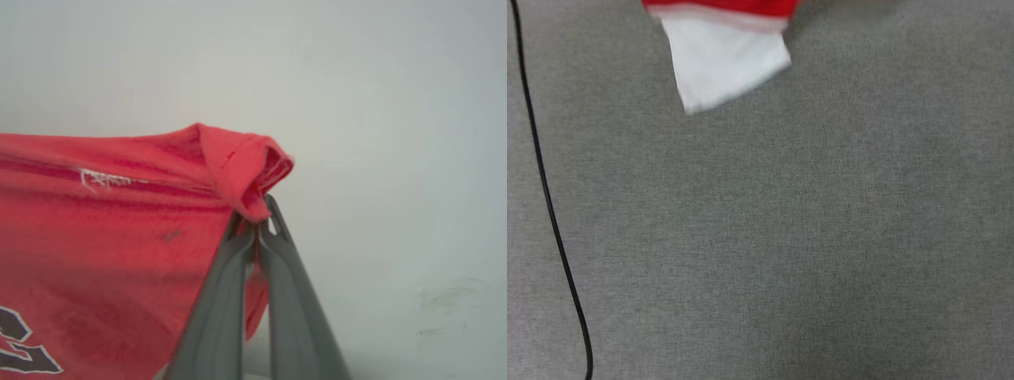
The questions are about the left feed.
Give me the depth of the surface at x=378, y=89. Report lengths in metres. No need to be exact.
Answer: 0.33 m
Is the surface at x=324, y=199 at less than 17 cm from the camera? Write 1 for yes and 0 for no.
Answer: 0
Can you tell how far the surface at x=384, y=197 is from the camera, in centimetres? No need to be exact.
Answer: 39 cm
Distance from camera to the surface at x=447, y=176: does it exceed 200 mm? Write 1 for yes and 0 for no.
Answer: 1
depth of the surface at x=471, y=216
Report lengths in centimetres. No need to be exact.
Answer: 38 cm
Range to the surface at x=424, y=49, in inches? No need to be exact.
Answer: 12 in
